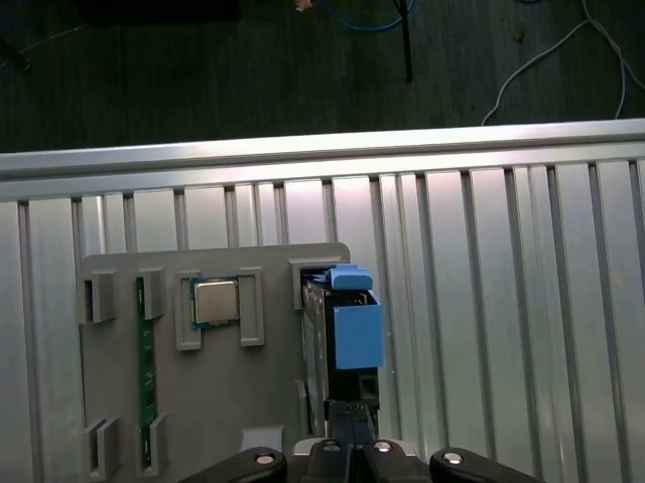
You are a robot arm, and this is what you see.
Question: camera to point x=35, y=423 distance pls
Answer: approx. 29.5 centimeters

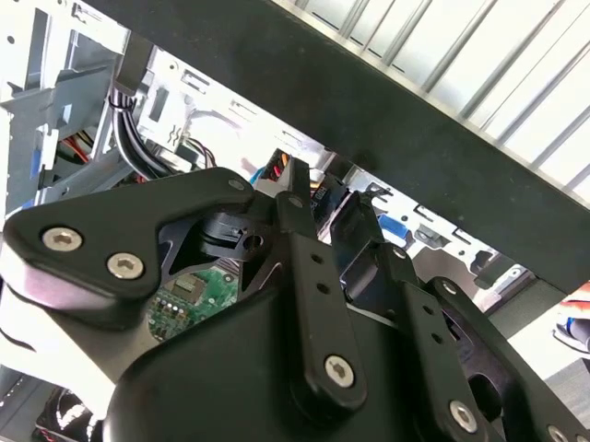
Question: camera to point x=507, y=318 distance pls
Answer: approx. 18.3 centimeters

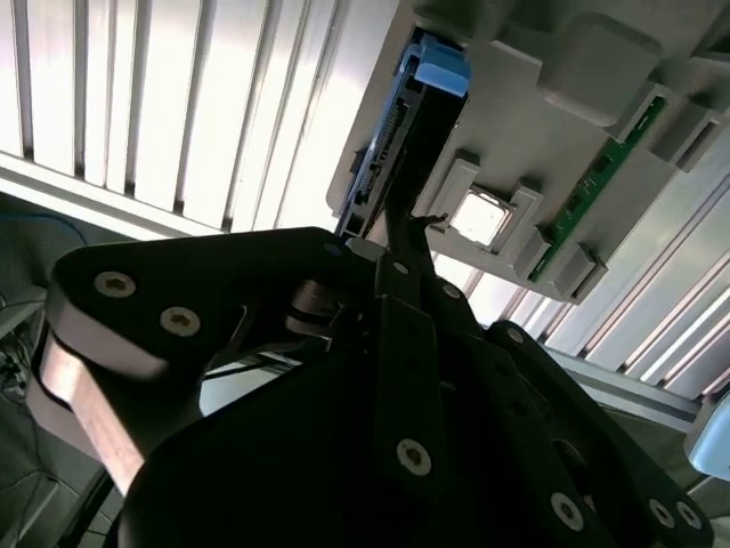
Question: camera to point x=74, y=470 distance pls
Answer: approx. 205.5 centimeters

